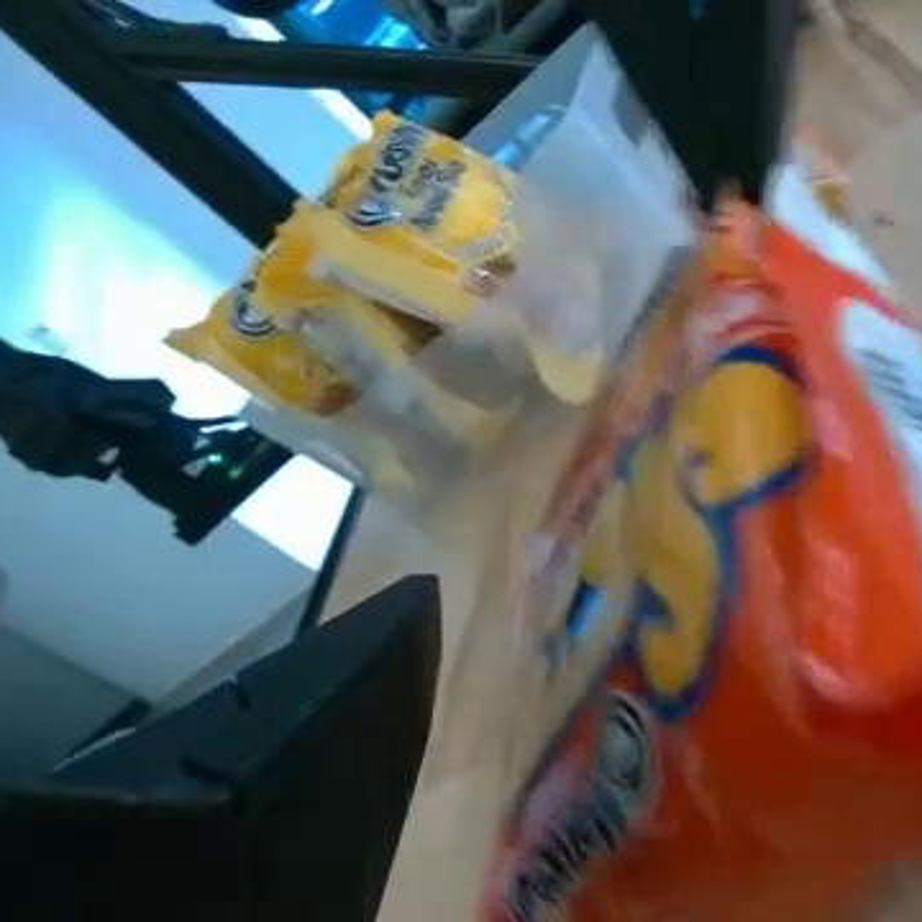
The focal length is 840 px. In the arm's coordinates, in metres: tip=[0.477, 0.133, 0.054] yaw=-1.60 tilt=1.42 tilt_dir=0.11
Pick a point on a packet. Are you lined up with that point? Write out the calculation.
Packet: pixel (813, 720)
Spot straight below the gripper: (904, 816)
Offset right in the picture ≈ 0.022 m, after correcting for the viewing angle (in raw pixels, the point is left of the landing spot)
Offset up in the picture ≈ -0.041 m, after correcting for the viewing angle (in raw pixels, the point is above the landing spot)
Picture right, in the arm's axes = (cos(yaw), sin(yaw)) = (cos(-1.60), sin(-1.60)) = (-0.029, -1.000)
Picture up, in the arm's axes = (-sin(yaw), cos(yaw)) = (1.000, -0.029)
Move = offset right × picture right + offset up × picture up = 0.022 × (-0.029, -1.000) + (-0.041) × (1.000, -0.029) = (-0.042, -0.021) m
Goal = tip + move = (0.477, 0.133) + (-0.042, -0.021) = (0.435, 0.112) m
Distance to move = √((-0.042)² + (-0.021)²) = 0.047 m
Lined up (within 0.02 m)? 0.047 ≥ 0.02, so no
